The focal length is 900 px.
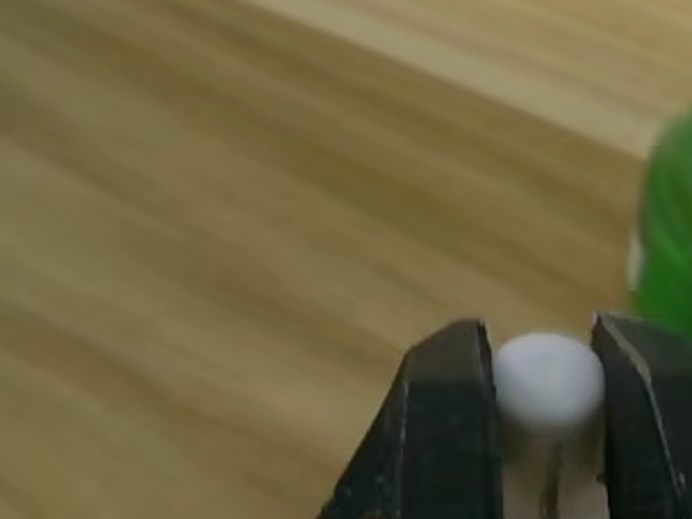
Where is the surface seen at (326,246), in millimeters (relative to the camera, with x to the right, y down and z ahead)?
(-3, -2, 168)

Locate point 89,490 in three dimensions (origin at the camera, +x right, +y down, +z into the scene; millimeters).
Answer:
(-39, 36, 144)

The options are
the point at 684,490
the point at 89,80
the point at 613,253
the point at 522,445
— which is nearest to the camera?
the point at 684,490

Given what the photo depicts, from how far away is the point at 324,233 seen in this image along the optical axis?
17.0cm

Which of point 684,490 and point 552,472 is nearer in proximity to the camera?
point 684,490

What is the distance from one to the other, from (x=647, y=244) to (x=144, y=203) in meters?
0.097

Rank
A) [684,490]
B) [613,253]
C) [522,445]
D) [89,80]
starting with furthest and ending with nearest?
[89,80] > [613,253] > [522,445] > [684,490]

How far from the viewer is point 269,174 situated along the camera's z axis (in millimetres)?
181

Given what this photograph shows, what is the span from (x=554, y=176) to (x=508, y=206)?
0.039ft

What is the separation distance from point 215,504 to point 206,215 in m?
0.059

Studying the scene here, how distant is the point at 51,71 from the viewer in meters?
0.206

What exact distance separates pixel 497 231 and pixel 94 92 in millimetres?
95

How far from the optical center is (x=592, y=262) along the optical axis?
158mm

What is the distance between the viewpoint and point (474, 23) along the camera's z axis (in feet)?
0.668

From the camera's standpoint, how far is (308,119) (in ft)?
0.622

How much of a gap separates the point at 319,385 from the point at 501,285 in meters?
0.037

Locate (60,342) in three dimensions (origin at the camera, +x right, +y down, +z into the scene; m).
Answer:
(-0.048, 0.014, 0.161)

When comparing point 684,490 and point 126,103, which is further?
point 126,103

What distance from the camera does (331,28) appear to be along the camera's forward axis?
0.681 feet

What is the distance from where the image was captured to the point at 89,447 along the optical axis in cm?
14.8

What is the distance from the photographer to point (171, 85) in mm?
200

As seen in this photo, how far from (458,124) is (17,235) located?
0.290ft
